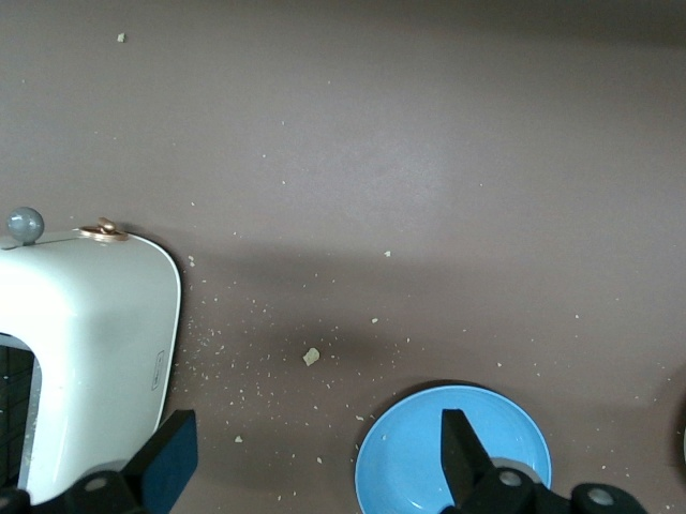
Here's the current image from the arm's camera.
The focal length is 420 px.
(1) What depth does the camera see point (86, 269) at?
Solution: Its depth is about 29.1 cm.
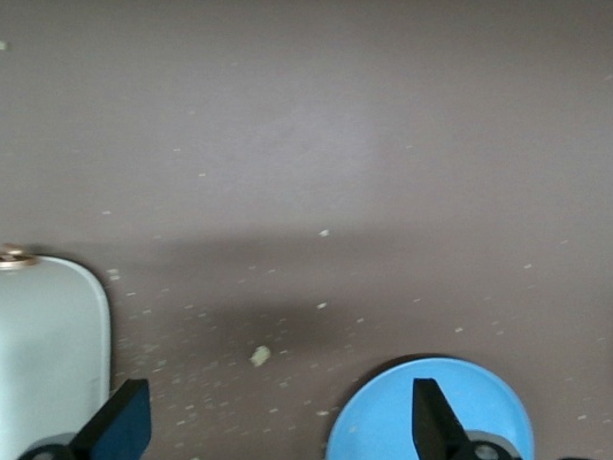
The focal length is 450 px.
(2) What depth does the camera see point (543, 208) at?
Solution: Its depth is about 42.9 cm.
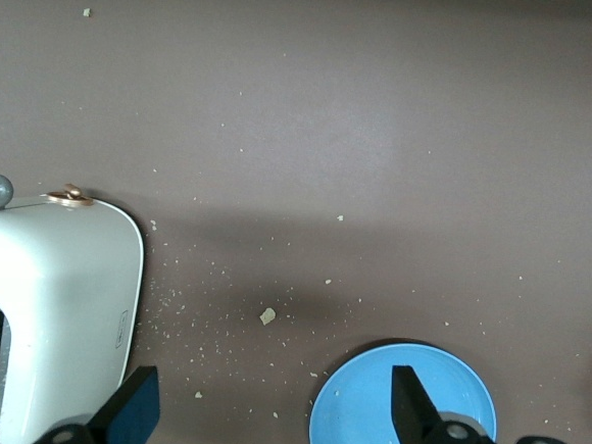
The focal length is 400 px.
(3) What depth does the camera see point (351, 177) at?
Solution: Its depth is about 40.9 cm.
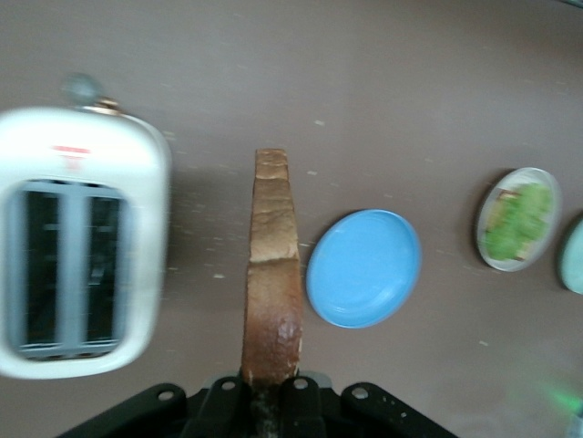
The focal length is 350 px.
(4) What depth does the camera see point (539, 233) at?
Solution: Its depth is about 67.4 cm.
